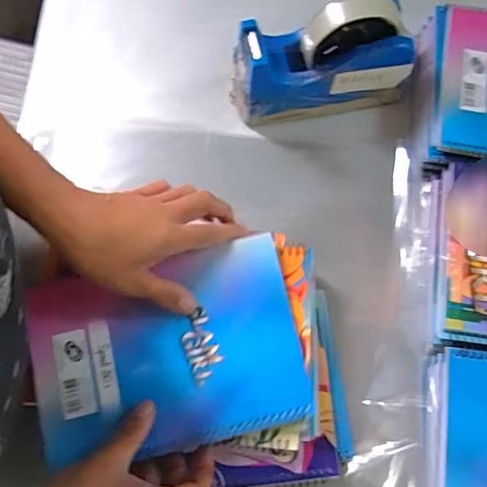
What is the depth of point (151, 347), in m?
0.385
